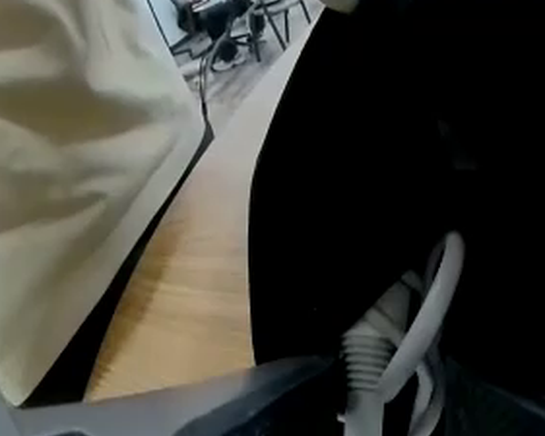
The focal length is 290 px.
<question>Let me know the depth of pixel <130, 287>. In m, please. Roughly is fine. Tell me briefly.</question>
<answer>The distance between the lens and pixel <130, 287> is 0.23m.</answer>
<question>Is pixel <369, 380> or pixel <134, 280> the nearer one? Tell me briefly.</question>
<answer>Pixel <369, 380> and pixel <134, 280> differ in depth, and the closer of them is pixel <369, 380>.</answer>
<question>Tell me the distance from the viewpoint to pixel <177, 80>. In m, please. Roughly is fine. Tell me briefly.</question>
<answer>The distance between the lens and pixel <177, 80> is 0.32m.</answer>
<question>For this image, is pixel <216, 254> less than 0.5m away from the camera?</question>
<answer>Yes.</answer>
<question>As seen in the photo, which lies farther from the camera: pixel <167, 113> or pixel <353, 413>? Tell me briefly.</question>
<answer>Depth comparison of pixel <167, 113> and pixel <353, 413>: the farther is pixel <167, 113>.</answer>
